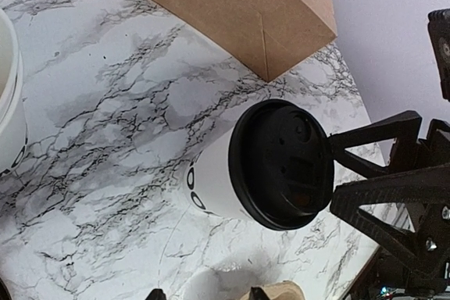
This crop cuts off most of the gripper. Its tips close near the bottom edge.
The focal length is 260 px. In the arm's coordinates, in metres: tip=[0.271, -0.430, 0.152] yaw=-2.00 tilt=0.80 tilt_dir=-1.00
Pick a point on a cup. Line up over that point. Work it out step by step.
Cup: pixel (266, 173)
Spot straight below the gripper: (129, 256)
Offset right in the image ≈ 0.051 m
Offset up in the image ≈ 0.056 m
Image right, in the arm's axes = (cos(yaw), sin(yaw)) = (cos(-2.00), sin(-2.00)) = (-0.416, -0.909)
Image up, in the arm's axes = (-sin(yaw), cos(yaw)) = (0.909, -0.416)
Move = offset right * image right + offset up * image up = 0.051 * (-0.416, -0.909) + 0.056 * (0.909, -0.416) = (0.030, -0.070) m
Target = tip + move = (0.271, -0.430) + (0.030, -0.070) = (0.301, -0.500) m
Length of the move = sqrt(0.030^2 + (-0.070)^2) = 0.076 m
Lined up to begin with (within 0.02 m)? 0.076 >= 0.02, so no
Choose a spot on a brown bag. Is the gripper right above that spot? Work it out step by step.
Brown bag: pixel (270, 16)
Spot straight below the gripper: (129, 256)
Offset right in the image ≈ 0.116 m
Offset up in the image ≈ 0.238 m
Image right, in the arm's axes = (cos(yaw), sin(yaw)) = (cos(-2.00), sin(-2.00)) = (-0.416, -0.909)
Image up, in the arm's axes = (-sin(yaw), cos(yaw)) = (0.909, -0.416)
Move = offset right * image right + offset up * image up = 0.116 * (-0.416, -0.909) + 0.238 * (0.909, -0.416) = (0.168, -0.204) m
Target = tip + move = (0.271, -0.430) + (0.168, -0.204) = (0.439, -0.634) m
Length of the move = sqrt(0.168^2 + (-0.204)^2) = 0.264 m
Lined up (within 0.02 m)? 0.264 >= 0.02, so no
